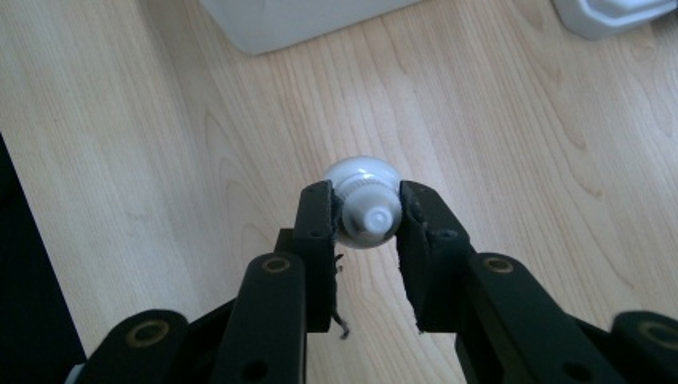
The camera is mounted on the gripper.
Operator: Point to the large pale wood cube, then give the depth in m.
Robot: No large pale wood cube in view, so I can't say.
Operator: Estimate the camera's range to the small white capped tube. Answer in m. Reply in plain English.
Robot: Along the camera's viewing axis, the small white capped tube is 0.095 m out.
